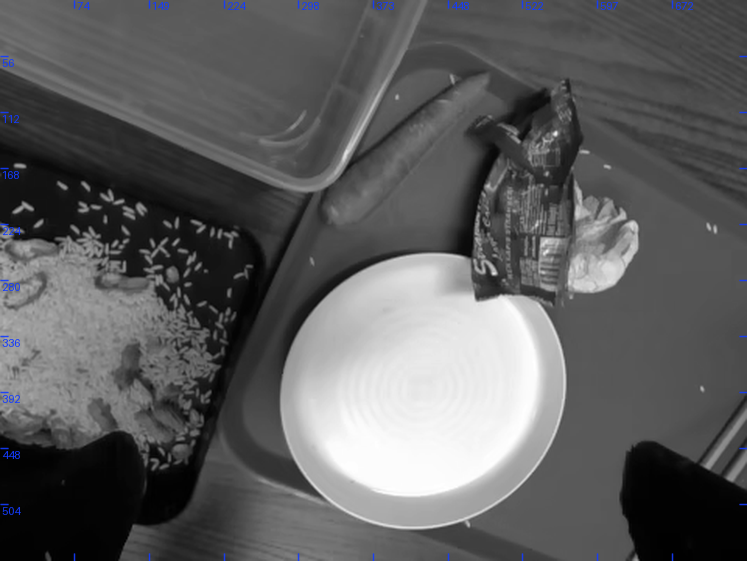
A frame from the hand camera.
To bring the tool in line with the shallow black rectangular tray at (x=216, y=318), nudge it left.
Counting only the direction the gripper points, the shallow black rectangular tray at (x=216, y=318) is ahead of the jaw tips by 8.1 inches.
